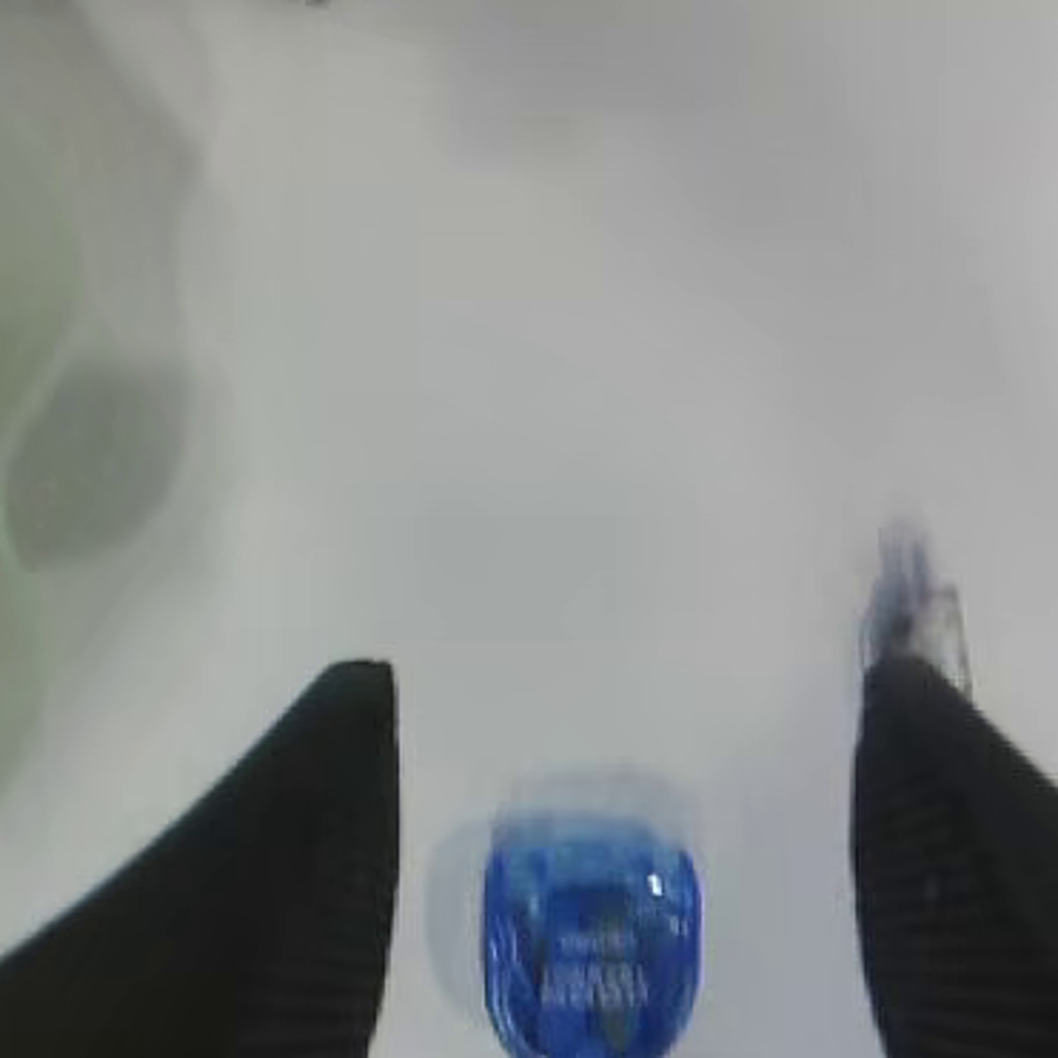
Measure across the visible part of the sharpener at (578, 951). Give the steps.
Actual span ≈ 3.7 cm
Endpoints: (480, 951), (700, 951)
Span in the image = 700 − 480 = 220 px
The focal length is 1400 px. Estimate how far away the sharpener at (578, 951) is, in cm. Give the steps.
Distance = focal length × actual span ÷ span in the image = 1400 × 3.7 ÷ 220 = 23.5 cm
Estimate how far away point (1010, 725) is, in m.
0.257
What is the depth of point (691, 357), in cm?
25.4
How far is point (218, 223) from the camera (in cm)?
24.5
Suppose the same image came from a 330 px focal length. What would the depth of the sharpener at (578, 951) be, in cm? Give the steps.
Distance = focal length × actual span ÷ span in the image = 330 × 3.7 ÷ 220 = 5.5 cm
